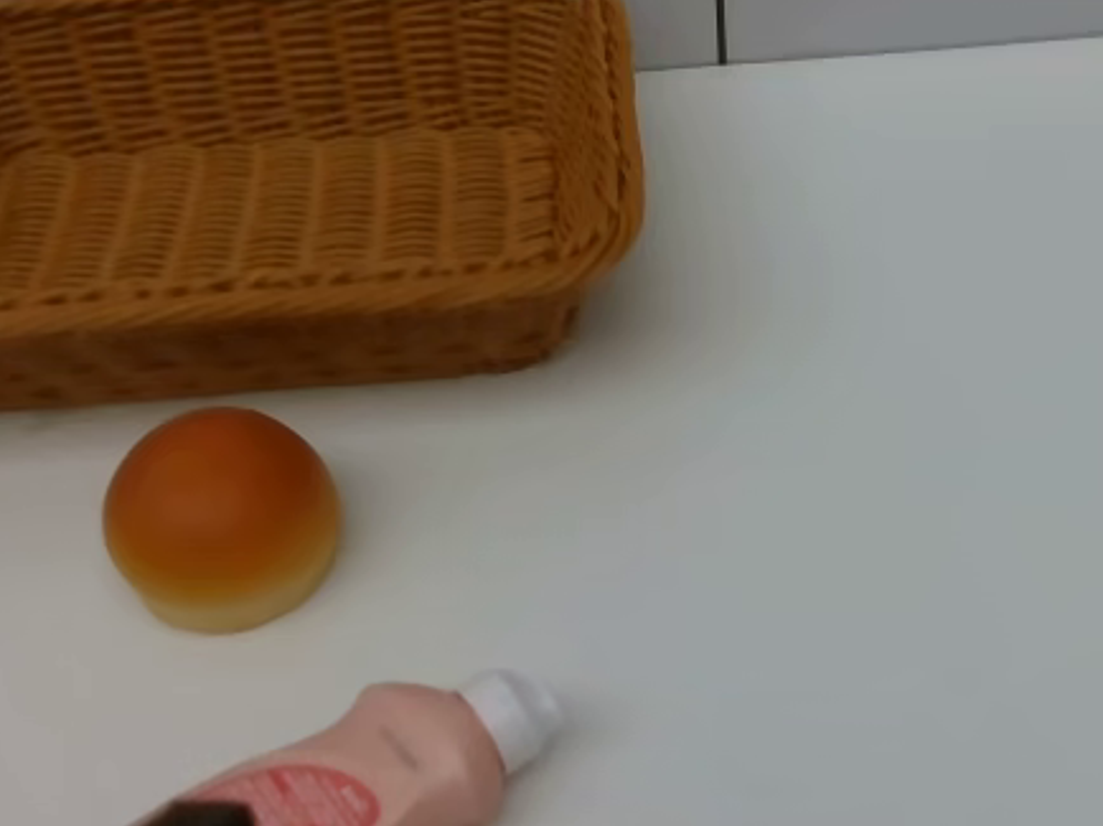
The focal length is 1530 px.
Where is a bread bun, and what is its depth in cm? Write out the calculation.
Pixel: (219, 504)
Opposite edges: (152, 430), (293, 606)
Span in pixels = √((293 - 152)² + (606 - 430)²) = 226 px
Physical span ≈ 6.8 cm
Depth = focal length × physical span / span in pixels = 1530 × 6.8 / 226 = 46.0 cm
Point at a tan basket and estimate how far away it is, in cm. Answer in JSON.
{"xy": [316, 179], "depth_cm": 61.6}
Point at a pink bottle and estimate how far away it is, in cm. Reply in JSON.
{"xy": [362, 801], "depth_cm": 39.2}
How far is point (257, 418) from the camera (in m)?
0.48
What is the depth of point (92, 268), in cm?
58.5
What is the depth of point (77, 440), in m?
0.53
